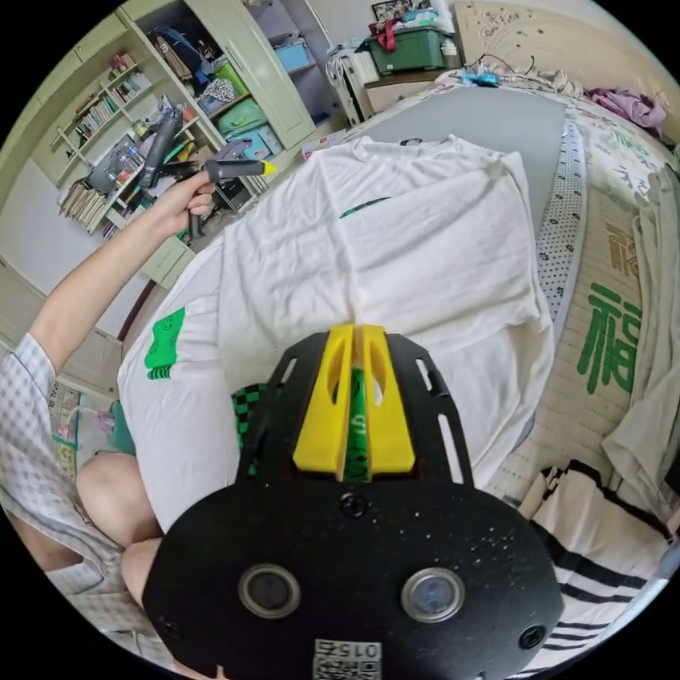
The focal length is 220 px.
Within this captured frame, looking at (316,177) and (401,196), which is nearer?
(401,196)

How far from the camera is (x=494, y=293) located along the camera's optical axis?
19.2 centimetres

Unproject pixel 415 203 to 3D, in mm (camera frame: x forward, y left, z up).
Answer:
(280, -109, 200)

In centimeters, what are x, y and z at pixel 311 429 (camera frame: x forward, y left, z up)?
(6.9, 0.9, -2.9)

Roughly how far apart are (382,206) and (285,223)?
18.9cm

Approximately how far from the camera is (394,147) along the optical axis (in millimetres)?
380

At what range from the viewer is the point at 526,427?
0.145 m

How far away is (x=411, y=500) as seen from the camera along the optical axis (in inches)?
1.77

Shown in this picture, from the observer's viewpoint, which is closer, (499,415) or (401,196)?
(499,415)

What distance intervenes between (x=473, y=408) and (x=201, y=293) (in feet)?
1.576

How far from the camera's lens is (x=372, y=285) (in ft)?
0.816

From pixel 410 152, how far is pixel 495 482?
0.558 metres

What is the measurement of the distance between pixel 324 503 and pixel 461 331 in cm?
19.4

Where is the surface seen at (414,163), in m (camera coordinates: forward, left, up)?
(0.332, -0.138, 0.336)

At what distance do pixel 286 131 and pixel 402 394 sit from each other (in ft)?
9.699

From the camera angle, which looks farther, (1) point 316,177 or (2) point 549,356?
(1) point 316,177

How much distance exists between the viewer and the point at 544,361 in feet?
0.480

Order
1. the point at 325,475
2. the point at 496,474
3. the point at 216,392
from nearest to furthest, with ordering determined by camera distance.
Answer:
the point at 325,475, the point at 496,474, the point at 216,392

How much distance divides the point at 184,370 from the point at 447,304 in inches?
14.47

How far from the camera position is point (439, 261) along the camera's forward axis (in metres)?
0.228

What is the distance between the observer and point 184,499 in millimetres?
200

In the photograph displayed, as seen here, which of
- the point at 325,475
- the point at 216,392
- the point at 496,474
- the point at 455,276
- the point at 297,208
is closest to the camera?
the point at 325,475

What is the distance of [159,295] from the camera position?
2104 mm
